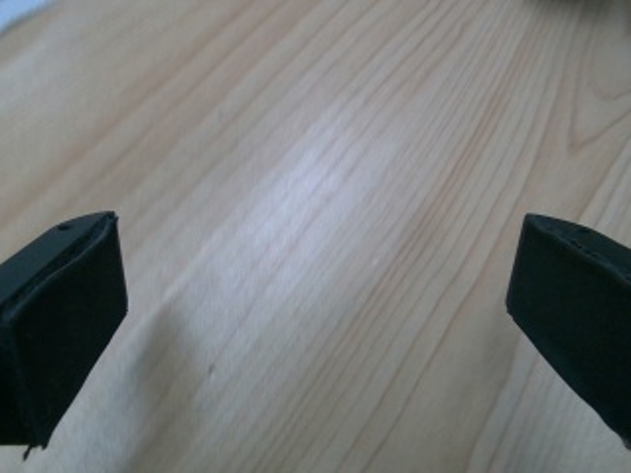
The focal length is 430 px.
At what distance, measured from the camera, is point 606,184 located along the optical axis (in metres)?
0.148

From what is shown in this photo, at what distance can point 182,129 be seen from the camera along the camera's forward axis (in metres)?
0.142

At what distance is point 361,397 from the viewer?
0.371ft

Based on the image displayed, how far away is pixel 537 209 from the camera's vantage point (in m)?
0.142

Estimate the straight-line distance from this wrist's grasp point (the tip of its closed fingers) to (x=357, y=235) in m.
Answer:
0.022

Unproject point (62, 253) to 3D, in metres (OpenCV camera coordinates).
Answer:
(-0.045, 0.003, 0.072)

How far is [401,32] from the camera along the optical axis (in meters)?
0.171

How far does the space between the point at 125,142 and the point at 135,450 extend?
0.093 meters

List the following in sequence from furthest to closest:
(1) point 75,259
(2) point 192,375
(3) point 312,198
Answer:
(3) point 312,198 > (2) point 192,375 > (1) point 75,259

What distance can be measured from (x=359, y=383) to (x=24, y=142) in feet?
0.427

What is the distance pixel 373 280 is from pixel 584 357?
0.057 m

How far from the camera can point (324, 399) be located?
0.367ft

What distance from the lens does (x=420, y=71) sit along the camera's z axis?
163 millimetres

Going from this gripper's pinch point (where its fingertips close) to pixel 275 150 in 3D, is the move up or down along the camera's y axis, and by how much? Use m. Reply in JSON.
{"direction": "up", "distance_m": 0.031}

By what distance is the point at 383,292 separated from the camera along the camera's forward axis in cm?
12.5

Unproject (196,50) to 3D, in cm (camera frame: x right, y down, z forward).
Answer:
(-4.5, -7.0, 15.8)

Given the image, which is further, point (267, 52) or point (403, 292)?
point (267, 52)

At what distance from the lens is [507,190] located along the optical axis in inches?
5.66

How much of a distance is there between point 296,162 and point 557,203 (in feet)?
0.281

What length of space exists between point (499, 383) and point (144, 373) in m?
0.095

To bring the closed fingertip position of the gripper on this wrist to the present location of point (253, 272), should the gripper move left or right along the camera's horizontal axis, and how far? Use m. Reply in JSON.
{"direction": "left", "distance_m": 0.021}

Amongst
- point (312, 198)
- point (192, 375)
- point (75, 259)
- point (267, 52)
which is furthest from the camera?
point (267, 52)

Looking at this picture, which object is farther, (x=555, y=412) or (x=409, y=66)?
(x=409, y=66)

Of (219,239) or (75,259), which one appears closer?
(75,259)

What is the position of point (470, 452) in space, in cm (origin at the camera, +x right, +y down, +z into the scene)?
(3.9, 5.5, 11.0)

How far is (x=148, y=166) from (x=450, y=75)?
4.50 inches

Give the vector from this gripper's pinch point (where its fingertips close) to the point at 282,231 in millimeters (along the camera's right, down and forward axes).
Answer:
(-13, -4, 18)
